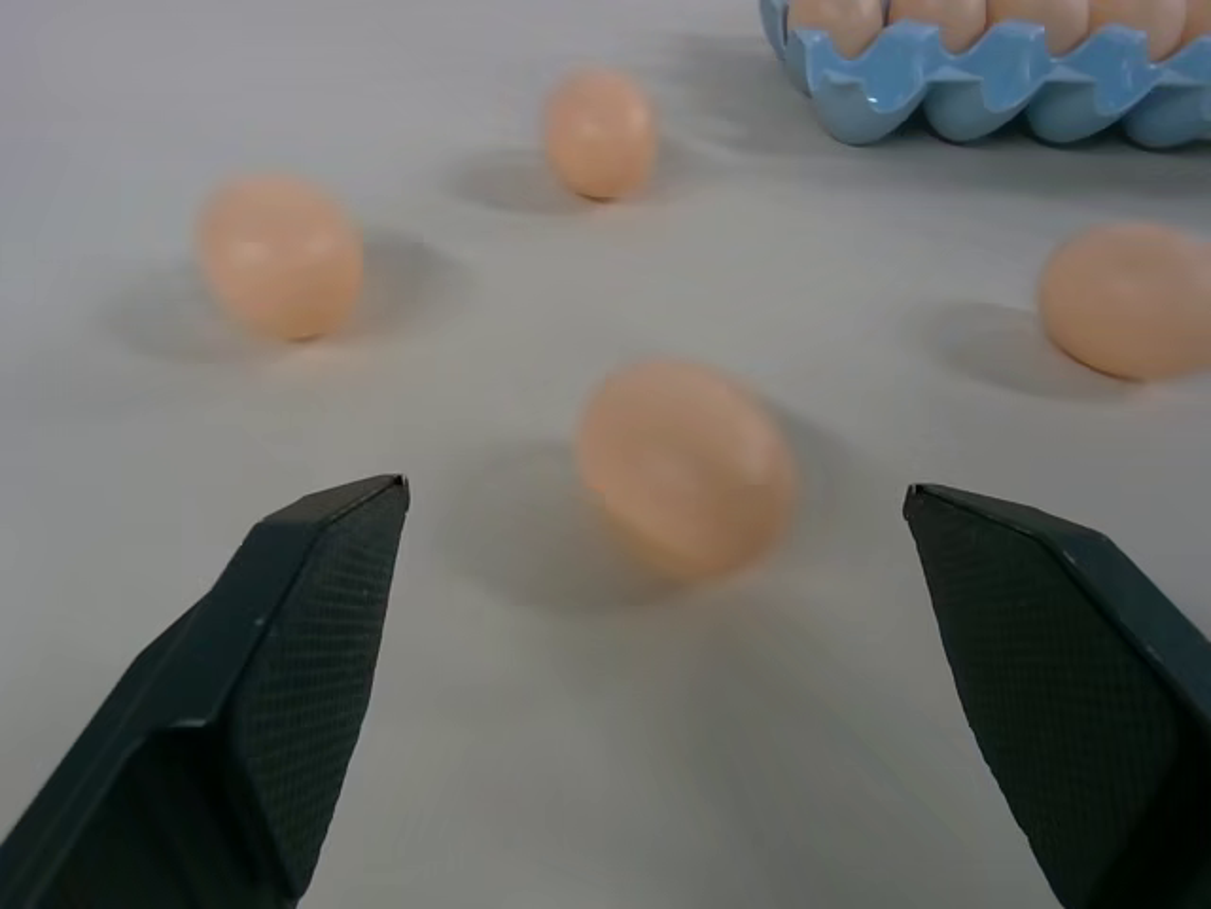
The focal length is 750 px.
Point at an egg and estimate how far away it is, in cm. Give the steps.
Pixel: (684, 459)
Endpoints: (608, 517), (767, 414)
Size in the image = √((767 − 608)² + (517 − 414)²) = 189 px
True size ≈ 3.6 cm
Distance = focal length × true size / size in the image = 750 × 3.6 / 189 = 14.3 cm
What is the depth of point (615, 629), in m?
0.13
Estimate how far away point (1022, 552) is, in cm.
7.6
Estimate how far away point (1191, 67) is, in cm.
29.3
